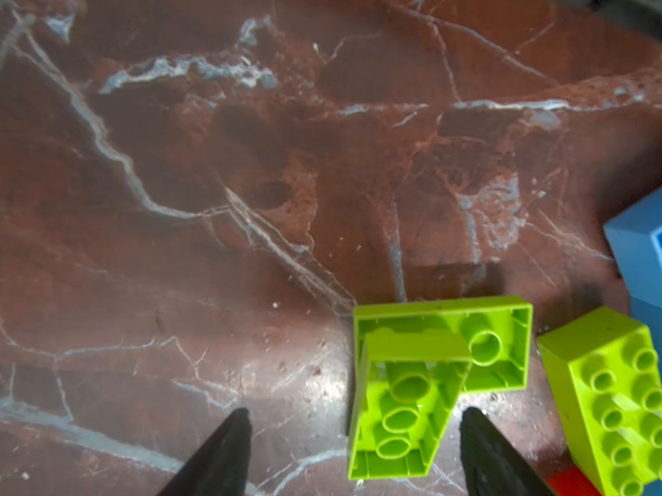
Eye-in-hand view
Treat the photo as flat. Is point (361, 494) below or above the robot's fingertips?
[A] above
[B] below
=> [B] below
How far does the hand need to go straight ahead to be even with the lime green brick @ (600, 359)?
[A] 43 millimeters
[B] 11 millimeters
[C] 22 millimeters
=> [C] 22 millimeters
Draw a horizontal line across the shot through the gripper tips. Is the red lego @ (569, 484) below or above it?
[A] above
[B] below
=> [B] below
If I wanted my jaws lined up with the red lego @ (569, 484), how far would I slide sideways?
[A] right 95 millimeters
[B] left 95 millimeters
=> [A] right 95 millimeters
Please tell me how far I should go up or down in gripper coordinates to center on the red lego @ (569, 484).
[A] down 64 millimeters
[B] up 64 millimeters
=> [A] down 64 millimeters
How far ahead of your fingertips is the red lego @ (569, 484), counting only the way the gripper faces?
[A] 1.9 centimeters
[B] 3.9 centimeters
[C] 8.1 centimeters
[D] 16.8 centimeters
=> [A] 1.9 centimeters
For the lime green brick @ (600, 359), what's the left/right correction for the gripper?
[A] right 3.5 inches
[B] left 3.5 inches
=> [A] right 3.5 inches
